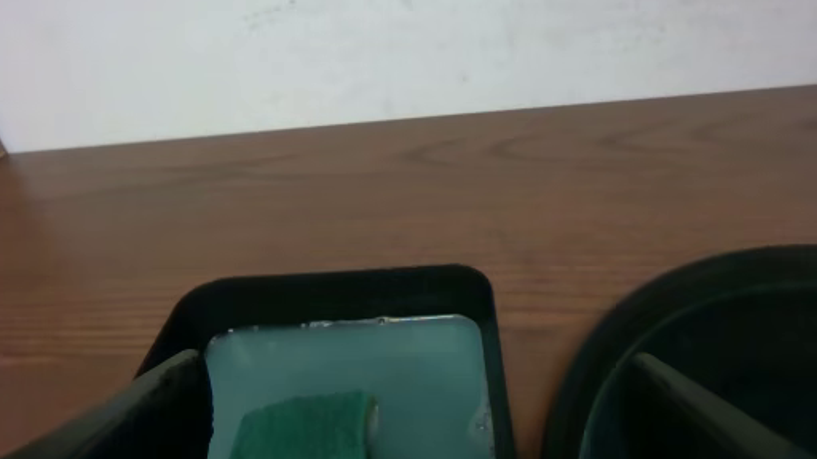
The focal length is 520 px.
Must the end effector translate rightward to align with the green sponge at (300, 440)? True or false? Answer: False
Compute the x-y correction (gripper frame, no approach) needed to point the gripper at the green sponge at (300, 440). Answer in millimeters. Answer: Left by 52 mm and down by 133 mm
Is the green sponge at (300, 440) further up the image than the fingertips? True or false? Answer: False
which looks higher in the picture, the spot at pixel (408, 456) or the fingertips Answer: The fingertips
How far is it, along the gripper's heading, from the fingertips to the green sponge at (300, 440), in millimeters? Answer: About 93 mm
